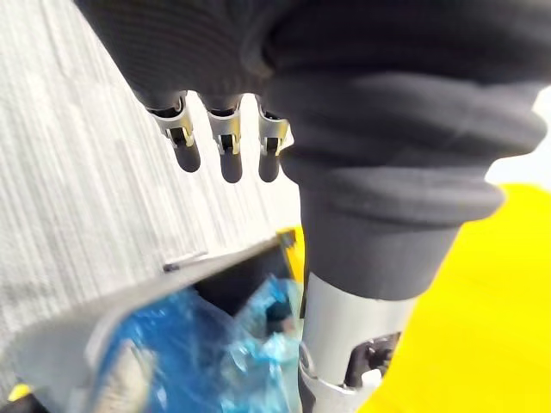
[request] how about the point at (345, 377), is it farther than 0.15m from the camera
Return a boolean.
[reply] false
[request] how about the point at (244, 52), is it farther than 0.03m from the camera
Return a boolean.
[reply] true
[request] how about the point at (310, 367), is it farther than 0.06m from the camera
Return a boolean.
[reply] true
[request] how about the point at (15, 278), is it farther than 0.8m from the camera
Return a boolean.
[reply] false
